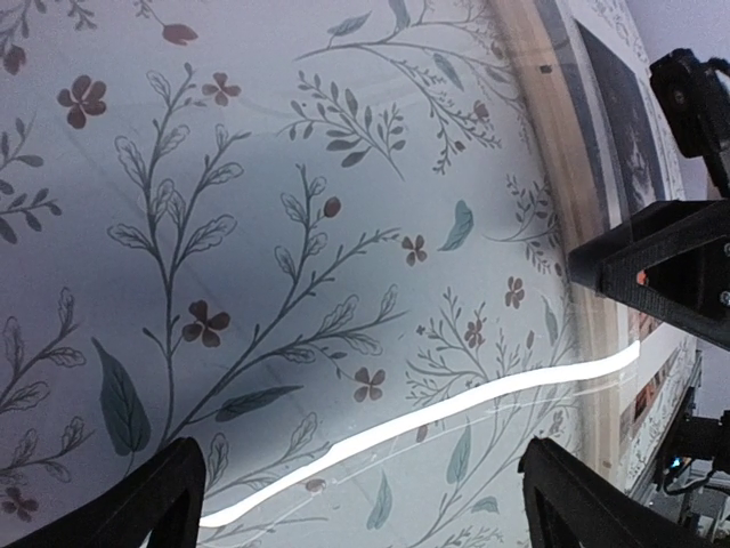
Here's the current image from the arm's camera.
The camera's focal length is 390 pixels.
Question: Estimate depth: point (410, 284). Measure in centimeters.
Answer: 14.9 centimeters.

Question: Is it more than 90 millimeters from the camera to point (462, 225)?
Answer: Yes.

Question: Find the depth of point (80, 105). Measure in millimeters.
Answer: 89 millimeters.

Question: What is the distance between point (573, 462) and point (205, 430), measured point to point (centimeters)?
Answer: 10.2 centimeters.

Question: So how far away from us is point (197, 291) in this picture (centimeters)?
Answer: 10.7 centimeters.

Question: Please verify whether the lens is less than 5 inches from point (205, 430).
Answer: Yes.

